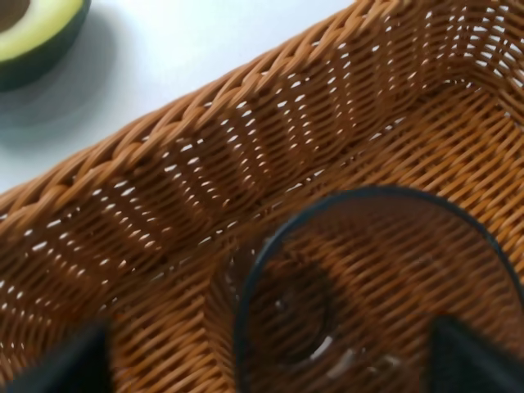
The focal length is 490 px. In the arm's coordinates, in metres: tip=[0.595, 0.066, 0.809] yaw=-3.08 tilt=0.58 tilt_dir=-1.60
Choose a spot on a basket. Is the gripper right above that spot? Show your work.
Basket: at (163, 214)
Spot straight below the gripper: (259, 311)
Error right in the image ≈ -0.038 m
Error up in the image ≈ 0.037 m
Image right, in the arm's axes = (cos(yaw), sin(yaw)) = (cos(-3.08), sin(-3.08)) = (-0.998, -0.062)
Image up, in the arm's axes = (-sin(yaw), cos(yaw)) = (0.062, -0.998)
Move = error right · image right + error up · image up = -0.038 · (-0.998, -0.062) + 0.037 · (0.062, -0.998) = (0.040, -0.035) m
Goal = tip + move = (0.595, 0.066) + (0.040, -0.035) = (0.635, 0.031) m
Distance to move = √(0.040² + (-0.035)²) = 0.053 m
Lined up (within 0.02 m)? 0.053 ≥ 0.02, so no
